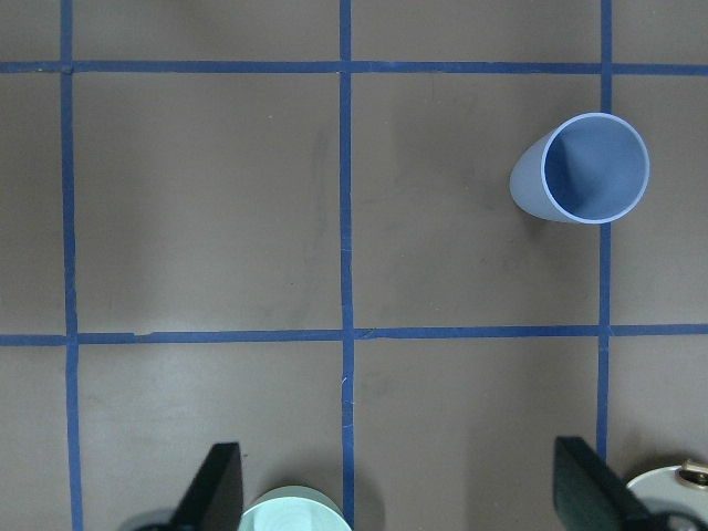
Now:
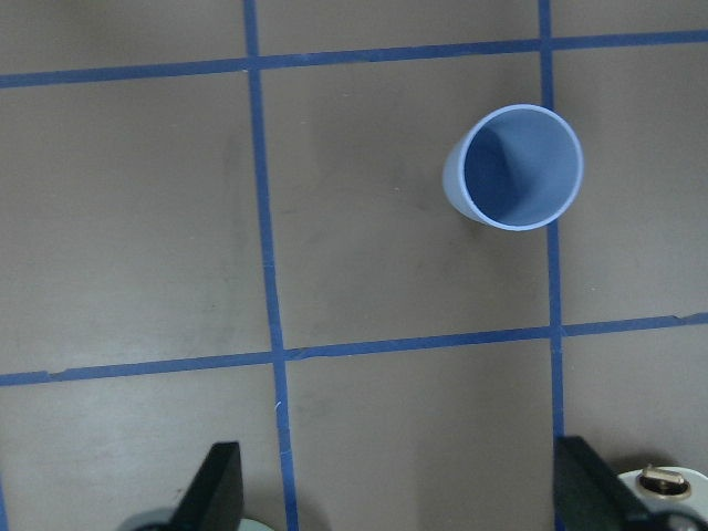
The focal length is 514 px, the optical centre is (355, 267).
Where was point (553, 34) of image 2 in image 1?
[613, 60]
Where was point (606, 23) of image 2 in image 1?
[663, 54]
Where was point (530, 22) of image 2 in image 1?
[593, 48]
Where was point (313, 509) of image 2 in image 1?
[368, 483]
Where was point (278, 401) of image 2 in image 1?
[344, 376]
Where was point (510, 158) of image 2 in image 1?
[573, 167]
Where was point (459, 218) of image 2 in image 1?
[522, 219]
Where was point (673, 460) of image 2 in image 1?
[705, 459]
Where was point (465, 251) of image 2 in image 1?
[525, 249]
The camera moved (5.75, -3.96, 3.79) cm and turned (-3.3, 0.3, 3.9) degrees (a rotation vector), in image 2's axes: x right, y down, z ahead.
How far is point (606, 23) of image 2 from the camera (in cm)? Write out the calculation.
In image 1: (663, 54)
Lens distortion: small
Corrected for the turn = (663, 54) rotated by (3.3, -0.3, -3.9) degrees = (651, -2)
Disparity in x = 651 - 606 = 45 px
Pixels from centre = 651 - 355 = 296 px
Depth = (focal length * move right - pixels from centre * move ahead) / disparity = (514 * 5.75 - 296 * 3.79) / 45 = (2955.5 - 1121.84) / 45 = 1833.66 / 45 = 40.7 cm
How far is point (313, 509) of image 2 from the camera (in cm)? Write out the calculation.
In image 1: (368, 483)
Lens distortion: small
Corrected for the turn = (368, 483) rotated by (3.3, -0.3, -3.9) degrees = (378, 448)
Disparity in x = 378 - 313 = 65 px
Pixels from centre = 378 - 355 = 23 px
Depth = (focal length * move right - pixels from centre * move ahead) / disparity = (514 * 5.75 - 23 * 3.79) / 65 = (2955.5 - 87.17) / 65 = 2868.33 / 65 = 44.1 cm
